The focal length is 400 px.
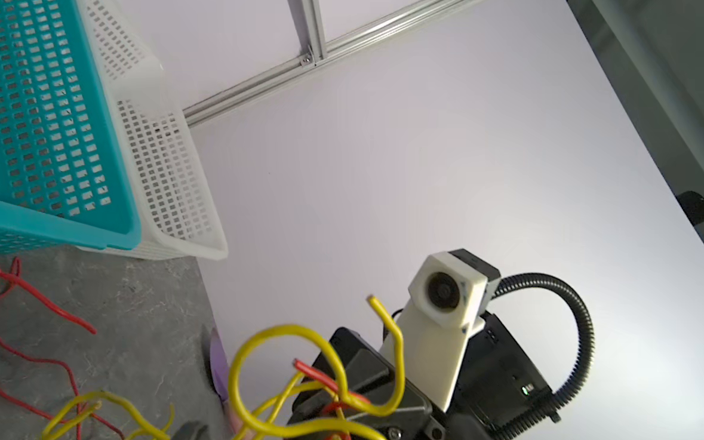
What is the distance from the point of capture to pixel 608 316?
0.81 m

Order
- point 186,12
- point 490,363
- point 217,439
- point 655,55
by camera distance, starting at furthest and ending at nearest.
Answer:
point 655,55, point 186,12, point 217,439, point 490,363

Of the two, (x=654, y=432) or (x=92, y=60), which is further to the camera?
(x=654, y=432)

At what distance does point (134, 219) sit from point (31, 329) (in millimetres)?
121

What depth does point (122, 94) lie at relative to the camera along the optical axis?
634 millimetres

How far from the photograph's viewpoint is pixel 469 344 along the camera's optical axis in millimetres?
308

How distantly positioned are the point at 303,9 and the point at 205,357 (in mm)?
594

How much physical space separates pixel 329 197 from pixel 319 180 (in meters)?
0.04

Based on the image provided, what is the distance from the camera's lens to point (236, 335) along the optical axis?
0.81 metres

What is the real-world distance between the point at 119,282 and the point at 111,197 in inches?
6.68

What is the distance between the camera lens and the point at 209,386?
623 mm

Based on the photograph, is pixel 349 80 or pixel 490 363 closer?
pixel 490 363

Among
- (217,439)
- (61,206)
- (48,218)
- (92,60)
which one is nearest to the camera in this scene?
(48,218)

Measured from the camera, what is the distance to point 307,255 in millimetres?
840

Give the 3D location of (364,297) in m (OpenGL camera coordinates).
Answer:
(0.022, -0.146, -0.825)

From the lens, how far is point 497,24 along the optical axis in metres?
0.93

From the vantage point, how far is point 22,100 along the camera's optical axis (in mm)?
362

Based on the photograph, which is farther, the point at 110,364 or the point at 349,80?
the point at 349,80

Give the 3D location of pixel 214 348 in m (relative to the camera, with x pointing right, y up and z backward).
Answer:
(-0.238, -0.205, -0.675)

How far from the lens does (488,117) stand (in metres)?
0.89

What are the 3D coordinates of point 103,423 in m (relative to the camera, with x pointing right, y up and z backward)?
(-0.240, -0.183, -0.371)

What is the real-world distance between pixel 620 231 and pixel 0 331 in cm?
97.2

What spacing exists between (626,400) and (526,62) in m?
0.65
